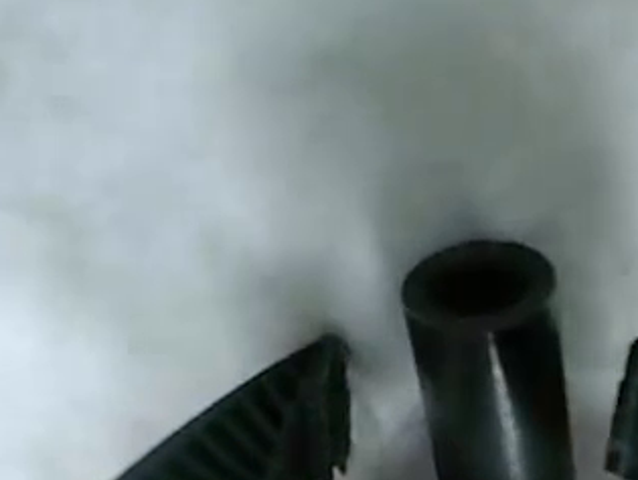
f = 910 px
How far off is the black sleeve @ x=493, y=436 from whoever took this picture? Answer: That's 12.5 cm.
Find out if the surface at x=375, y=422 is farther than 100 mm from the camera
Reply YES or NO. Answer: YES.
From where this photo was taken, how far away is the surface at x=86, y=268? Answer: That's 12.6 cm.
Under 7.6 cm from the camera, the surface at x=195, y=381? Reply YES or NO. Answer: NO.
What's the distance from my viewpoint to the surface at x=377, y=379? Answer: Its depth is about 14.0 cm.
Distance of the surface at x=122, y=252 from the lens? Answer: The surface at x=122, y=252 sits about 12.5 cm away.
